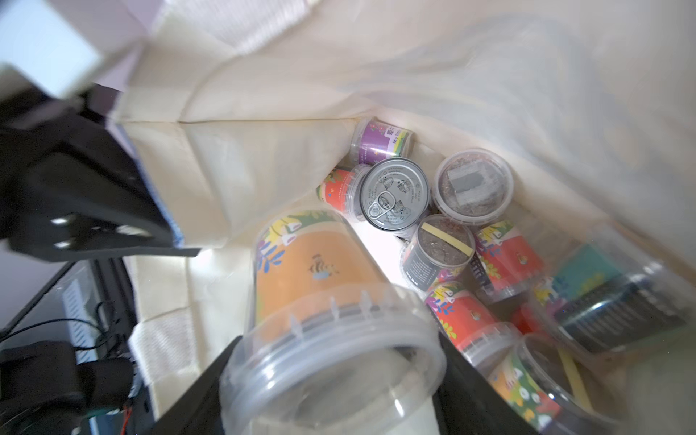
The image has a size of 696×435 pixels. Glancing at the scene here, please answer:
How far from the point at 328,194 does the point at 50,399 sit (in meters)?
0.356

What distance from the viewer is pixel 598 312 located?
157 millimetres

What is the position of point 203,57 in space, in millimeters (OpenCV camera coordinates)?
(-56, -59, 100)

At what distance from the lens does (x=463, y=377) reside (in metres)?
0.071

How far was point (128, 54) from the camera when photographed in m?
0.088

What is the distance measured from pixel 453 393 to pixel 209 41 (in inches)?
5.63

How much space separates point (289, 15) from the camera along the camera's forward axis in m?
0.084

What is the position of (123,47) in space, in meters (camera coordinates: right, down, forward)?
(-0.076, -0.053, 0.084)

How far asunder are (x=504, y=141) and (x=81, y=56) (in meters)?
0.264

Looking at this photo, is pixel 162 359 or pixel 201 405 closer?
pixel 201 405

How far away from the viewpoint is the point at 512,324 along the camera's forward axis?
8.23 inches

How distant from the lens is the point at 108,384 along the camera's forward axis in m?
0.308

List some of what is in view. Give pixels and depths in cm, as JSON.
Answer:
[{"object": "orange-packet jar", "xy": [323, 270], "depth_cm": 9.0}, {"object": "silver pull-tab tin can", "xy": [395, 197], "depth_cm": 26.3}]

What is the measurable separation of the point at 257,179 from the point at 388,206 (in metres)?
0.141

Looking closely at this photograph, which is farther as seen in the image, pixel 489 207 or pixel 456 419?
pixel 489 207

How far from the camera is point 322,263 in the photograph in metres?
0.093

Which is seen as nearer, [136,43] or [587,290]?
[136,43]

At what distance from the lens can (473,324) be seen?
210mm
